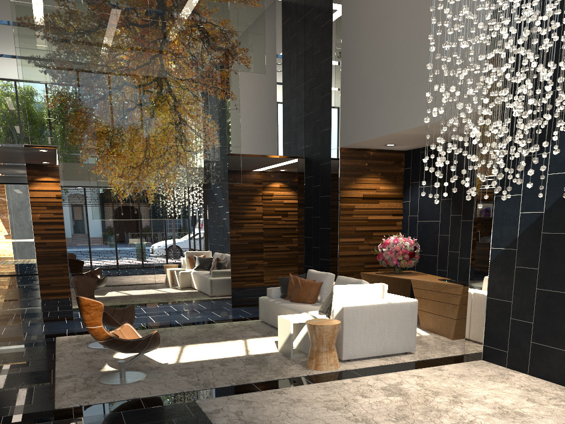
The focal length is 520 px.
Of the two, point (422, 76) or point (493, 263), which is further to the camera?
point (422, 76)

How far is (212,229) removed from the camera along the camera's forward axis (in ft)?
31.6

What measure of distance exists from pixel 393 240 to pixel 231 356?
3648 millimetres

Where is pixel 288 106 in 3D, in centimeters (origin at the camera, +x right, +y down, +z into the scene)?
(11, -187, 1027)

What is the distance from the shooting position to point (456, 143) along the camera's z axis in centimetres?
841

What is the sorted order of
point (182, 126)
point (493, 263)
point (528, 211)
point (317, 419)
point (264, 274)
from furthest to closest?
1. point (264, 274)
2. point (182, 126)
3. point (493, 263)
4. point (528, 211)
5. point (317, 419)

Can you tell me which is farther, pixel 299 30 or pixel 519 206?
pixel 299 30

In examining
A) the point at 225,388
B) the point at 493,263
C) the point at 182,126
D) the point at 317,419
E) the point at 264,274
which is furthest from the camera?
the point at 264,274

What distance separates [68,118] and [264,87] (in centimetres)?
359

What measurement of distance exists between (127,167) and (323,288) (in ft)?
11.4

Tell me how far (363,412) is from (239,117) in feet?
19.2

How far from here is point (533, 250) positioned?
534 centimetres

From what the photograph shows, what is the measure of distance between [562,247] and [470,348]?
5.48ft

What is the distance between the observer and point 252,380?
5118mm

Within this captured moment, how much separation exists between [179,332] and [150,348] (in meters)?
2.27

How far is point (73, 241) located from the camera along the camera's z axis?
343 inches

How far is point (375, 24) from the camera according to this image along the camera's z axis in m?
8.25

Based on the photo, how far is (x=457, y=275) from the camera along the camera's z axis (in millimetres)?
8178

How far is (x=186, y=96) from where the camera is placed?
8602 millimetres

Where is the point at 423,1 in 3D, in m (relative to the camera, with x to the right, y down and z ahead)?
(1.75, -2.53, 7.24)

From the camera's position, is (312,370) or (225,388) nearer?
(225,388)

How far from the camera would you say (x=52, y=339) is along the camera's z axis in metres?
7.14

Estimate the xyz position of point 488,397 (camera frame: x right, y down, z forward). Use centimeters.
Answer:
(191, 167, 454)
